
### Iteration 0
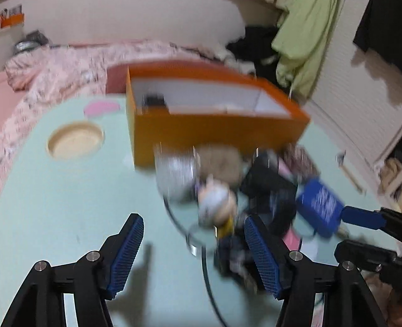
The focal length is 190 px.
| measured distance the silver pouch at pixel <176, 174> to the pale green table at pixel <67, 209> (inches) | 4.2 |
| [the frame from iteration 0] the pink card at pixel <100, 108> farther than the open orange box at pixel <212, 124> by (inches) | 3.1 |

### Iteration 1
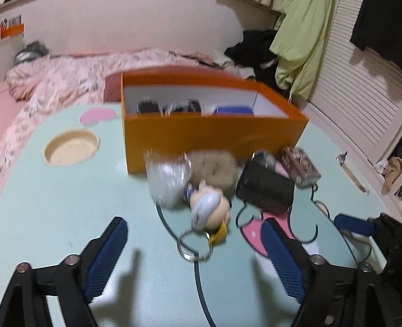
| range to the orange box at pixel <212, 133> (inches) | 7.6 |
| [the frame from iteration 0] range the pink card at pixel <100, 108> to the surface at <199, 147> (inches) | 7.1 |
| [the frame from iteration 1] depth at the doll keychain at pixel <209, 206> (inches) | 5.7 |
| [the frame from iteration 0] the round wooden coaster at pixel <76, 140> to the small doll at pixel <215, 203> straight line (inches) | 7.8 |
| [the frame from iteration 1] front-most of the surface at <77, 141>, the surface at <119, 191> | surface at <119, 191> |
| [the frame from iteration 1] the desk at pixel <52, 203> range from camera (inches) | 5.7 |
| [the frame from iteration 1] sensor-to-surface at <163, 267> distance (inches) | 5.1 |
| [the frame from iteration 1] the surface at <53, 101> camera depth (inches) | 17.4 |
